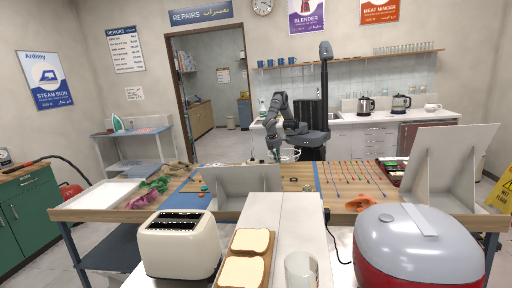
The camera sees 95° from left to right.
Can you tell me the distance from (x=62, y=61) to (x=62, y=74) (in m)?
0.184

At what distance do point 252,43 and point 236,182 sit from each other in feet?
7.981

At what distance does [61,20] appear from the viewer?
321.5 cm

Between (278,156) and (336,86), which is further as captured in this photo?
(336,86)

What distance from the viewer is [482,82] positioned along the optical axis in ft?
9.350

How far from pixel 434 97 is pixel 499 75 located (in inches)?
27.69

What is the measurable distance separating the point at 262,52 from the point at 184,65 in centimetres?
342.7

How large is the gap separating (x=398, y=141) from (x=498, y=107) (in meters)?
1.298

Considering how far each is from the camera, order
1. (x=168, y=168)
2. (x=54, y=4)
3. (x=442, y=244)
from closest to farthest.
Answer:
1. (x=442, y=244)
2. (x=168, y=168)
3. (x=54, y=4)

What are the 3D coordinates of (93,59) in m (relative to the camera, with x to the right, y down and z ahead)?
(-2.484, -1.292, 3.615)

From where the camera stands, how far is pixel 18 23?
8.914ft

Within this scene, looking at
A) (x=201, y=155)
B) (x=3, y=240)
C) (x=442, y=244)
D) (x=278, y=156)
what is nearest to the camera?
(x=442, y=244)

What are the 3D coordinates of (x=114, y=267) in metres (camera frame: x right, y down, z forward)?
(-0.877, 0.765, 1.466)

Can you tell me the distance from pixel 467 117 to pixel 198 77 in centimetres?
596.5

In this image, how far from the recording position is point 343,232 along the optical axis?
980mm

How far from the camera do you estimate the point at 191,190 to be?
4.998 feet

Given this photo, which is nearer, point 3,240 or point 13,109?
point 3,240

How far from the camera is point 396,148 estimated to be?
8.846ft

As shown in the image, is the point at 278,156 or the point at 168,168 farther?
the point at 168,168

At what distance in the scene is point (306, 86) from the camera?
3.203m

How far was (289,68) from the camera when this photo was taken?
3169mm

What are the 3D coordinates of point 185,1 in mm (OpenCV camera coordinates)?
(-935, -1890, 3136)

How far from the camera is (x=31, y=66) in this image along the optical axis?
2819mm
